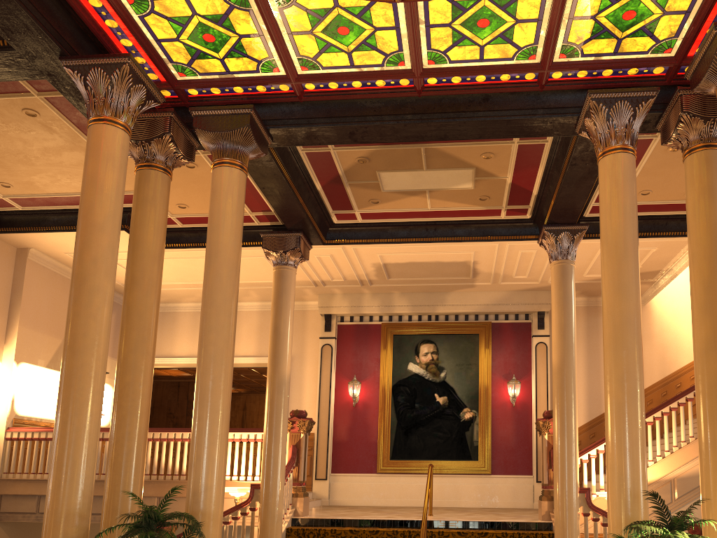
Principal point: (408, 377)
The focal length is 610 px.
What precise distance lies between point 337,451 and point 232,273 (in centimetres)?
818

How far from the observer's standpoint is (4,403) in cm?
1084

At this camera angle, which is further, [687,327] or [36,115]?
[687,327]

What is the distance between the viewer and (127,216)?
9.32 m

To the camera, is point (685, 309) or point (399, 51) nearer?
point (399, 51)

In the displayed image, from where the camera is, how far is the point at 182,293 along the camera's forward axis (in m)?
14.1

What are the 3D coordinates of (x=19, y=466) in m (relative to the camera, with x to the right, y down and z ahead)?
(-6.77, 1.57, 10.67)

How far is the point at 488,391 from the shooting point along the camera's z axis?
44.9 ft

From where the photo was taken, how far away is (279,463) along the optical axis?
895cm

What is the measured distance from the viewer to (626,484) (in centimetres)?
538

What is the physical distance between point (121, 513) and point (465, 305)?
9359mm

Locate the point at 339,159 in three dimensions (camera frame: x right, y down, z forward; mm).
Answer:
(-888, -2784, 7774)

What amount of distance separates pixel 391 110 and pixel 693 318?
12.2 feet

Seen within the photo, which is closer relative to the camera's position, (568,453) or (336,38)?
(336,38)

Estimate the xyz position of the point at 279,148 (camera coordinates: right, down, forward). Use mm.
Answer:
(-1554, -2719, 7243)

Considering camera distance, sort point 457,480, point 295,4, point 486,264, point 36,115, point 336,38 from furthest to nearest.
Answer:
point 457,480 → point 486,264 → point 36,115 → point 336,38 → point 295,4

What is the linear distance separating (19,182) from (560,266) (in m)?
7.79

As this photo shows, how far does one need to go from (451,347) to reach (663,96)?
324 inches

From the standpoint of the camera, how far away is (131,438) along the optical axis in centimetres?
588

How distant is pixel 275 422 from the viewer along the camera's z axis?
9006mm

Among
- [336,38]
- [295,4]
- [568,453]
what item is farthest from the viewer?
[568,453]

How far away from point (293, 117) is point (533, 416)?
8.85 meters

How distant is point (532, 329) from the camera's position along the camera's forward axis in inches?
546
